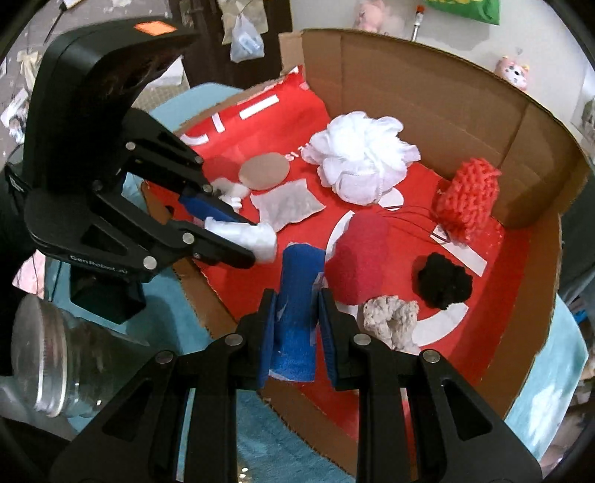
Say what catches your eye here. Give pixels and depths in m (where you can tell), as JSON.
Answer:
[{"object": "white roll", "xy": [257, 236], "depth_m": 0.148}, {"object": "blue roll", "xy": [299, 297], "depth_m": 0.113}, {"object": "glass jar", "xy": [48, 357]}]

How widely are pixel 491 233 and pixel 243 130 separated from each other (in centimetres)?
30.9

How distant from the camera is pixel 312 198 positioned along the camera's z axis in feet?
0.648

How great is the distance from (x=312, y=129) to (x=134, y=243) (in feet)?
0.864

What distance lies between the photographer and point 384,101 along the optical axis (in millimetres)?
215

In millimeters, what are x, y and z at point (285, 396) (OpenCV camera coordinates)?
(-6, 91, 108)

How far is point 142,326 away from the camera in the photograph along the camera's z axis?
0.163m

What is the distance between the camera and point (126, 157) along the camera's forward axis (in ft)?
0.341

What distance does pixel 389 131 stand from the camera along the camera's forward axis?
0.168 metres

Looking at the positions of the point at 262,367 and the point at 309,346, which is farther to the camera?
the point at 309,346

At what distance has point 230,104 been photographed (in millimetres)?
238

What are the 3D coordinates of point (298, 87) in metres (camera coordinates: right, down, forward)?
(0.004, -0.212, 0.278)

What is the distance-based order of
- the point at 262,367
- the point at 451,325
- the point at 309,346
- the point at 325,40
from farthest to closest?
the point at 325,40 > the point at 451,325 > the point at 309,346 > the point at 262,367

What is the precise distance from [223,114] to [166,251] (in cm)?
20.8

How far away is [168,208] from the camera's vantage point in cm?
21.7

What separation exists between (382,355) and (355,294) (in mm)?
77

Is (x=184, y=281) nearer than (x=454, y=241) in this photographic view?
Yes

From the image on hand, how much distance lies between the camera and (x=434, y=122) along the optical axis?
0.183 metres
